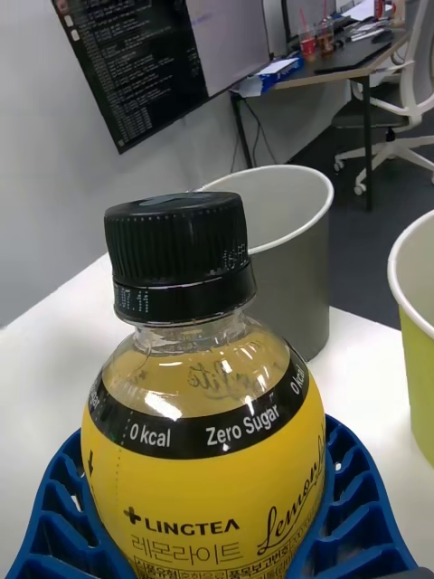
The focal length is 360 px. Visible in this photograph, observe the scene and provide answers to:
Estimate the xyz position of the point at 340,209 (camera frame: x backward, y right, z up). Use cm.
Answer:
(-210.3, 75.4, 49.4)

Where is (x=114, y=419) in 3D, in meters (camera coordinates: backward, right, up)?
(-0.091, -0.025, -0.033)

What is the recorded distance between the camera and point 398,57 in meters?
1.915

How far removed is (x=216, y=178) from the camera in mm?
2280

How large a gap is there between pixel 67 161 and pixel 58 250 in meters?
0.413

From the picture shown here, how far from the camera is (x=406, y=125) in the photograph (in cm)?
181.6

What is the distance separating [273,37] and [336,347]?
2295 millimetres

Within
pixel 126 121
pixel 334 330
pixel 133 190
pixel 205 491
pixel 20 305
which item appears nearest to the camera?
pixel 205 491

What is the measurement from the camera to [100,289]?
2.714 feet

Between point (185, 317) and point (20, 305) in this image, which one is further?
point (20, 305)

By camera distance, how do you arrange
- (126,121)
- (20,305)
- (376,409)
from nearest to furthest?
(376,409) → (126,121) → (20,305)

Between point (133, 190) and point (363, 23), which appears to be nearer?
point (133, 190)

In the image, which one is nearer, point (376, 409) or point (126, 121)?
point (376, 409)

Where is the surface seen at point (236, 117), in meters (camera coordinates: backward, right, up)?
(-2.204, 0.144, 1.095)

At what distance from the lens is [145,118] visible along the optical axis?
1.462m

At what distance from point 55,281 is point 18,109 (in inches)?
29.84

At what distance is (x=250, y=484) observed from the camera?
82mm

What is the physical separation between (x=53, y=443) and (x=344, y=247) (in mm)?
1643

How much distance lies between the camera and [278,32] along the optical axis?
214.1 centimetres

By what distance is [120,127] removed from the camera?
139.7 cm

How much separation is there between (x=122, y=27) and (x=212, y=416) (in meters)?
1.601

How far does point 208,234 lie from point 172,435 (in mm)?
48

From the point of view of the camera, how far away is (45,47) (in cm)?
143.1
